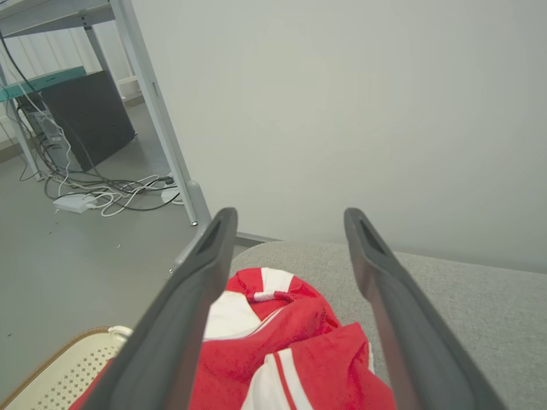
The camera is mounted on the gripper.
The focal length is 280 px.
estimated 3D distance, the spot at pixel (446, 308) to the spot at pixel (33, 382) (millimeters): 617
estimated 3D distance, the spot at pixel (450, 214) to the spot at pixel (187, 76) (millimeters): 599
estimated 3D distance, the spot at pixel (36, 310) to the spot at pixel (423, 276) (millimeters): 1001
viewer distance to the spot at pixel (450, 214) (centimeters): 50.2
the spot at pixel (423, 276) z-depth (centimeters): 27.4
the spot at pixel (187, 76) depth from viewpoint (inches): 23.4
